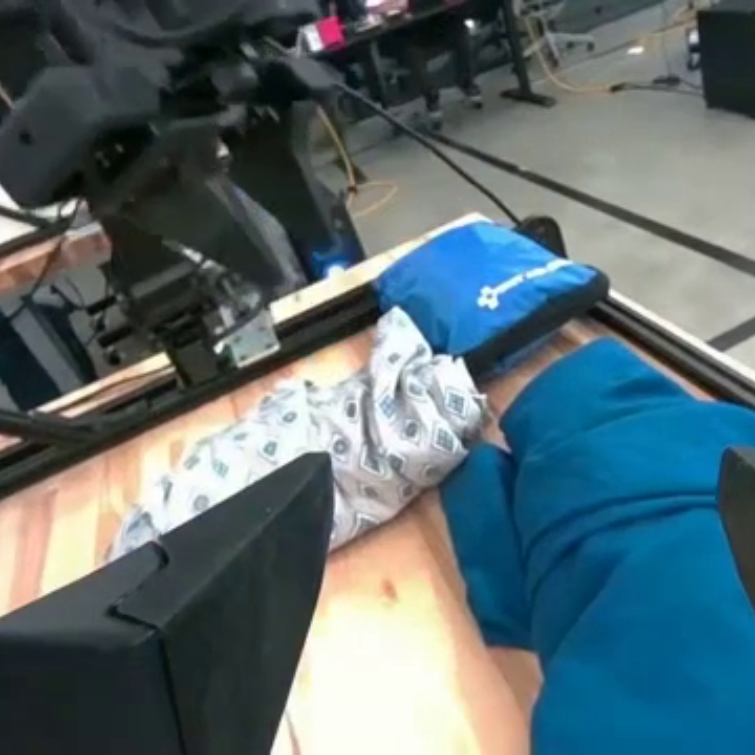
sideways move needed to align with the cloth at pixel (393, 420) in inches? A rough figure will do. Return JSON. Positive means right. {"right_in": -3}
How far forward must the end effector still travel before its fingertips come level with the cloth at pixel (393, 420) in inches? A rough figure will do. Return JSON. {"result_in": 14}
